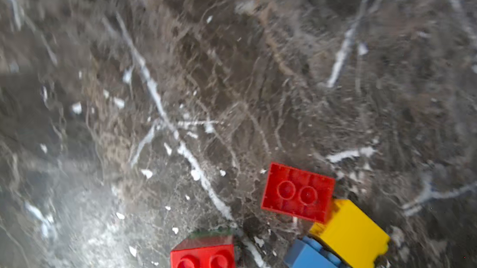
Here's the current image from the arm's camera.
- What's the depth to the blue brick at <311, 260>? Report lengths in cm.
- 19.7 cm
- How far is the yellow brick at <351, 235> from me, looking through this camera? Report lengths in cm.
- 20.0 cm
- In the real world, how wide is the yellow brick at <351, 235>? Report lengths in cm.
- 4.1 cm
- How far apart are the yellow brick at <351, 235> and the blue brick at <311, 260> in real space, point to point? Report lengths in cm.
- 3.2 cm
